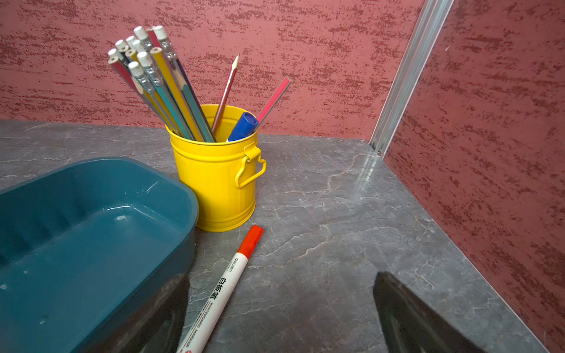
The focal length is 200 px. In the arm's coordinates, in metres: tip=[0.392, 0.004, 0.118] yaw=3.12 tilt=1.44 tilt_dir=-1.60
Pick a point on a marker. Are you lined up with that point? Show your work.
Marker: at (195, 341)
Where the gripper would land if lowered straight down: below the image
Gap right in the image ~ -0.058 m
Gap up in the image ~ 0.006 m
Image right, in the arm's axes = (cos(yaw), sin(yaw)) = (cos(3.12), sin(3.12)) = (-1.000, 0.022)
Image up, in the arm's axes = (-sin(yaw), cos(yaw)) = (-0.022, -1.000)
Move = gap right * image right + gap up * image up = -0.058 * (-1.000, 0.022) + 0.006 * (-0.022, -1.000) = (0.058, -0.007) m
New position = tip + move = (0.392, 0.004) + (0.058, -0.007) = (0.450, -0.003) m
Distance to move = sqrt(0.058**2 + (-0.007)**2) = 0.058 m
Lined up (within 0.02 m)? 0.058 >= 0.02, so no
